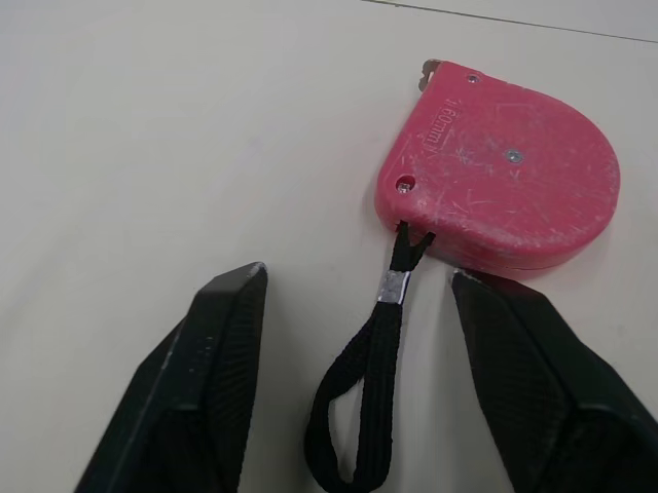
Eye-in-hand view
Going straight from the tape measure at [505, 184] to the spot at [250, 302] covers 2.7 inches.
Going straight from the spot at [464, 283] to the spot at [276, 300] covers 1.8 inches.
Going straight from the spot at [447, 374] to the spot at [355, 265] covers 1.4 inches.
Going straight from the spot at [437, 72] to the spot at [307, 219] covers 2.4 inches.
Between the tape measure at [505, 184] and the spot at [437, 72], the more distant from the lens is the spot at [437, 72].
The spot at [447, 374] is at a depth of 3.6 inches.
